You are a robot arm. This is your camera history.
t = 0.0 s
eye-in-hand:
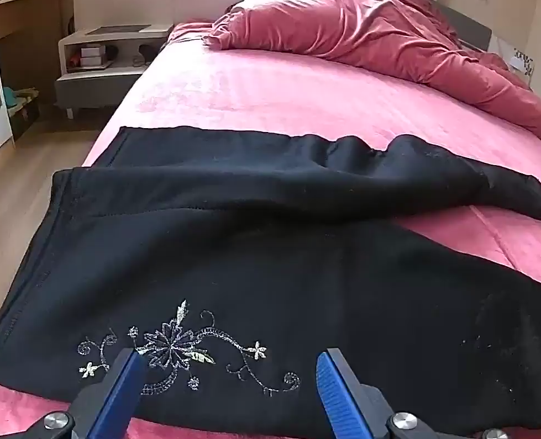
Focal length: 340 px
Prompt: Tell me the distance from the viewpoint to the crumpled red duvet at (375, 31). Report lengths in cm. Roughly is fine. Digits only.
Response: 101

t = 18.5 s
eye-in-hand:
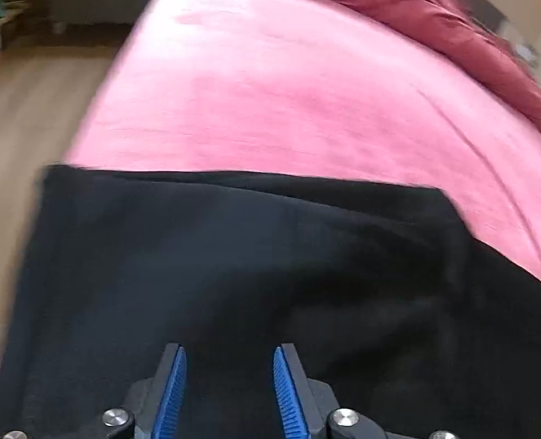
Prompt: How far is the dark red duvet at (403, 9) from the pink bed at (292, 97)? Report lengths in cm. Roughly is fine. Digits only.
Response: 92

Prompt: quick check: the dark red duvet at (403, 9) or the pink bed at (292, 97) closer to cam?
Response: pink bed

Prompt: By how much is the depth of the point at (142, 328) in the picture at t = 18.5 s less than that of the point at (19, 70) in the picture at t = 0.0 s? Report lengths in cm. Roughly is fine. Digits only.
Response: 130

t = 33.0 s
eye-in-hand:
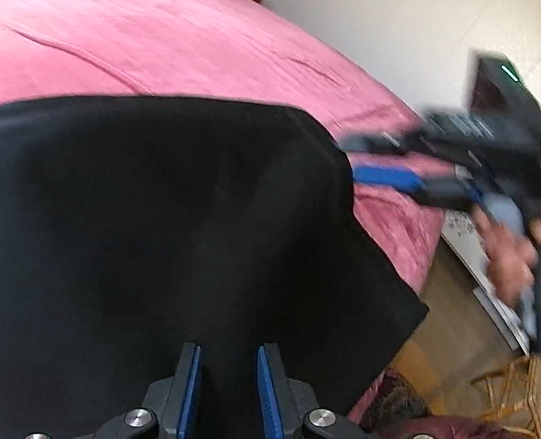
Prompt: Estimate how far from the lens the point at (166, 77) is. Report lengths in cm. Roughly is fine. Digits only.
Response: 42

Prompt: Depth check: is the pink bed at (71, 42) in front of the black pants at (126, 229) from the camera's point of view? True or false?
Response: false

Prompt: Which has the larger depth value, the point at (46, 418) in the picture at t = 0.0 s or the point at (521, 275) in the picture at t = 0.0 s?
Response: point at (521, 275) in the picture at t = 0.0 s

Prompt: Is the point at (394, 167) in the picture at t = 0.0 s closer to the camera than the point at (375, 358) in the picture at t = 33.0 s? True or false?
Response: false

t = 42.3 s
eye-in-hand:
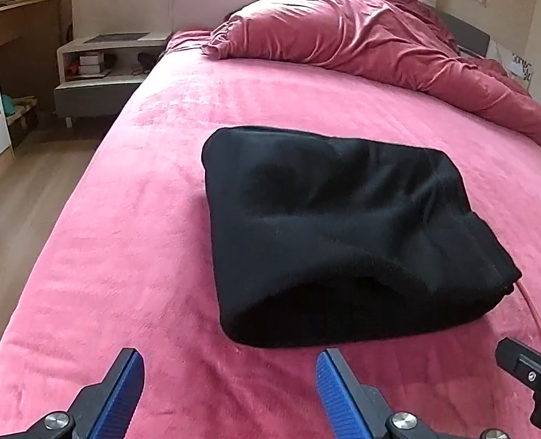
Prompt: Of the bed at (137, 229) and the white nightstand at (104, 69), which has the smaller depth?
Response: bed

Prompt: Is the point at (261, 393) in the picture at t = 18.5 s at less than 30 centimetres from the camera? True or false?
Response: true

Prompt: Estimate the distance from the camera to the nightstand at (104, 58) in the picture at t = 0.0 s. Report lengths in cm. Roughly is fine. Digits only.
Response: 143

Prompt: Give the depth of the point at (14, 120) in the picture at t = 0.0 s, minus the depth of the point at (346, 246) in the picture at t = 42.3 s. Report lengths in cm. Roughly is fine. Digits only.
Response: 105

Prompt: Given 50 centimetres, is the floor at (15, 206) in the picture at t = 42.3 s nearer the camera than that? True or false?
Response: false

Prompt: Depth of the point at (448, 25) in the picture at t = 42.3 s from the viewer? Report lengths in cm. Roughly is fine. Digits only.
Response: 162

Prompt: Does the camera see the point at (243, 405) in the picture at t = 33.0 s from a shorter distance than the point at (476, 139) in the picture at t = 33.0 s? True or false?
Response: true

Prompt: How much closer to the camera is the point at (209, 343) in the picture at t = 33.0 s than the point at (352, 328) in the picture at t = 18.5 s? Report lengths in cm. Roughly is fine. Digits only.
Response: 5

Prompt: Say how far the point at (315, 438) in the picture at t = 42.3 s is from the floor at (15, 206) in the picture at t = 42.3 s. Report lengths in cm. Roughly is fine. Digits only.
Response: 126

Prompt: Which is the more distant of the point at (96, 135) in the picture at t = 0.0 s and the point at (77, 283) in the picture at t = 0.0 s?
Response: point at (96, 135) in the picture at t = 0.0 s

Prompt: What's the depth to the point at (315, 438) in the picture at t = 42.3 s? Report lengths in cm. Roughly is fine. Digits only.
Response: 19

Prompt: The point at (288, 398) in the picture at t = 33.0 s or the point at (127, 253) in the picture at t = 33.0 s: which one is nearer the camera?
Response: point at (288, 398) in the picture at t = 33.0 s

